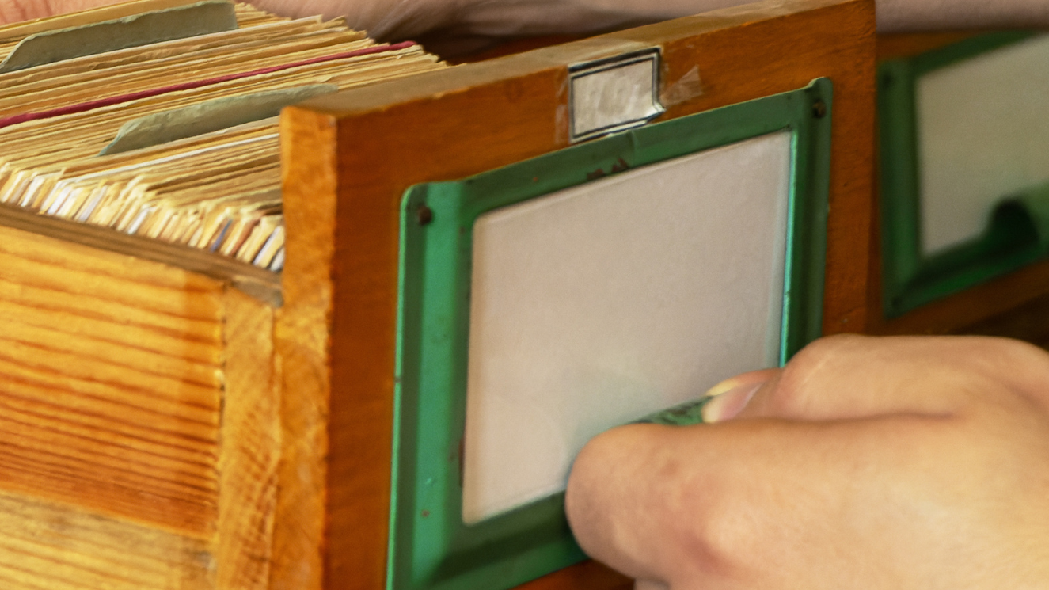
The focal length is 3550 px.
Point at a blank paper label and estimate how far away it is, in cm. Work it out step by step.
Pixel: (618, 309)
Opposite edges: (464, 483), (788, 151)
Span in pixels = √((788 - 464)² + (483 - 151)²) = 464 px
True span ≈ 8.4 cm
Distance from the camera = focal length × true span / span in pixels = 3550 × 8.4 / 464 = 64.3 cm
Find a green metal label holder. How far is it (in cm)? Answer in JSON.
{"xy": [443, 341], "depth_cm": 61.2}
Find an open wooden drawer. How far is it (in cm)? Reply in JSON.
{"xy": [0, 335], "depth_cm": 62.8}
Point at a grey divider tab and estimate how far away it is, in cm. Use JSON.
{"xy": [121, 33], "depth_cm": 73.2}
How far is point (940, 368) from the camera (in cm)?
63.6
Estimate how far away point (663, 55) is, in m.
0.64
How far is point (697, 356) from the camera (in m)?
0.66
